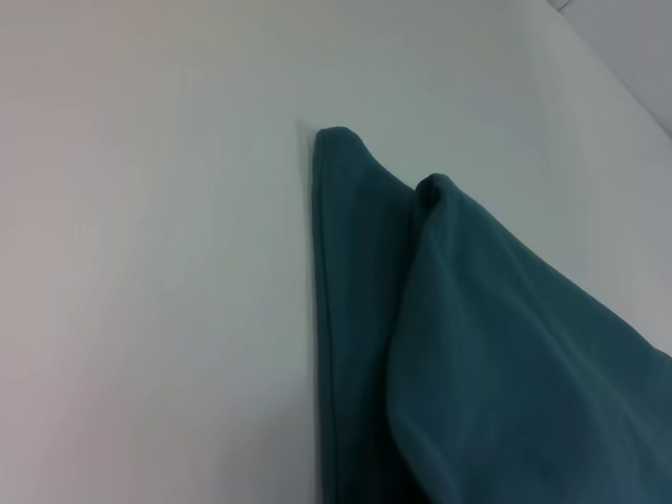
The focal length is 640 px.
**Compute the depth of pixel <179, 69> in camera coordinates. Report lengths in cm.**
25.8

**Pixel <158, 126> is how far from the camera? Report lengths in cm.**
23.3

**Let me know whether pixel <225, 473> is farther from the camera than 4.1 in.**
Yep.

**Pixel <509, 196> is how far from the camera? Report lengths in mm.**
443

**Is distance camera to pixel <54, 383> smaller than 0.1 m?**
Nope.

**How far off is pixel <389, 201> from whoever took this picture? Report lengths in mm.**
319

